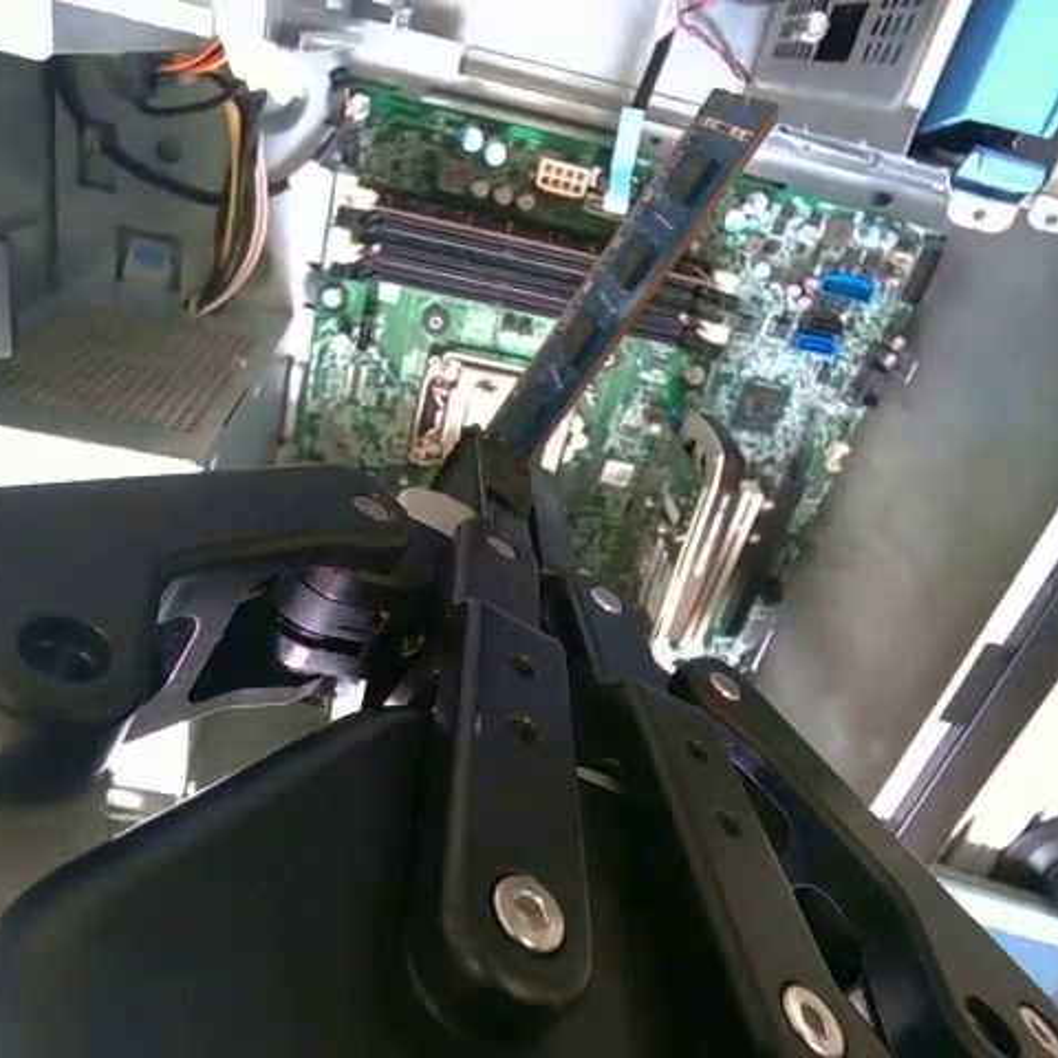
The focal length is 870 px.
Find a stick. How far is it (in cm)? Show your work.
Location: (644, 243)
Edges: (500, 459), (749, 98)
Span in pixels = sqrt((749 - 500)^2 + (459 - 98)^2) = 439 px
Physical span ≈ 7.3 cm
Distance from the camera = focal length * physical span / span in pixels = 870 * 7.3 / 439 = 14.5 cm
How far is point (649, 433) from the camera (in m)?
0.389
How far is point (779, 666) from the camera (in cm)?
42.9
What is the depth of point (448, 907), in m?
0.060
